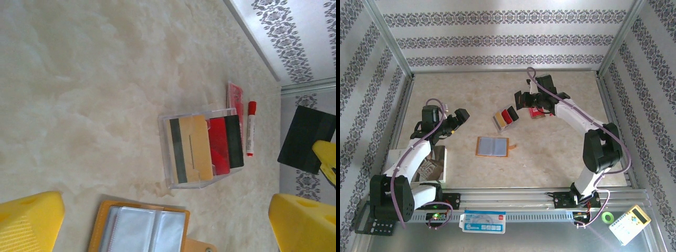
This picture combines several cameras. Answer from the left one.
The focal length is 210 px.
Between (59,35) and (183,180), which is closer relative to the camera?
(59,35)

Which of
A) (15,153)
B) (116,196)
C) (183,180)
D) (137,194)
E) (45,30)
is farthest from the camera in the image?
(183,180)

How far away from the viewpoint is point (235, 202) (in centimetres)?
45.6

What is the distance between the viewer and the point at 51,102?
0.623ft

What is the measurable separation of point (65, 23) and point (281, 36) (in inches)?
23.74

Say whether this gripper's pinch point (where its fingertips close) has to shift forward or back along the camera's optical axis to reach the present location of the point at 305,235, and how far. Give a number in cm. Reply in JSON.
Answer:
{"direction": "back", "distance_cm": 2.2}

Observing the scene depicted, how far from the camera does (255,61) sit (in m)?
0.605

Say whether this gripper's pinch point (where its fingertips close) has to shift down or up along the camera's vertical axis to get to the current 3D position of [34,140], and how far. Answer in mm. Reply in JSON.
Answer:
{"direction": "up", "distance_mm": 23}

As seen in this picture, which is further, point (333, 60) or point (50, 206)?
point (333, 60)

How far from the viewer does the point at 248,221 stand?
0.501 meters

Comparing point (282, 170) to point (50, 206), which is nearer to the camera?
point (50, 206)

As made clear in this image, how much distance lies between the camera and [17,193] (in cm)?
16.7

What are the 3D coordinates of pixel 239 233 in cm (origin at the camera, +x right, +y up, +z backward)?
(17.0, -23.9, -46.2)

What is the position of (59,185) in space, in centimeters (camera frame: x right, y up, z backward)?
(-9.8, -5.4, -19.1)

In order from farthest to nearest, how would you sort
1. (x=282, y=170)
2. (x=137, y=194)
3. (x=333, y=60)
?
(x=282, y=170), (x=333, y=60), (x=137, y=194)

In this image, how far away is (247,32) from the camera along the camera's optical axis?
57.4cm

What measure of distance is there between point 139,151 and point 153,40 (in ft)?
0.518

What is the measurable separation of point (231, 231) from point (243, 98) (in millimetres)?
312

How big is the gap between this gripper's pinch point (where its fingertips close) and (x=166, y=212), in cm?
20.3

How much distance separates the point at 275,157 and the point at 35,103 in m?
0.730

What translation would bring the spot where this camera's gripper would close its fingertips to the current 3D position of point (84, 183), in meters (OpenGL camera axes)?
(-0.082, -0.022, -0.114)

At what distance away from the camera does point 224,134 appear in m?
0.309

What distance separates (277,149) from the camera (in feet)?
2.376

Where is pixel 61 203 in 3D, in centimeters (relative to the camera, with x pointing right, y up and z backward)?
(-4.7, -3.5, -9.4)

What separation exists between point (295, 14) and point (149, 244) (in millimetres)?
610

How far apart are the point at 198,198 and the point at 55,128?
256 mm

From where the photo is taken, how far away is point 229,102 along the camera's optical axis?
0.446 m
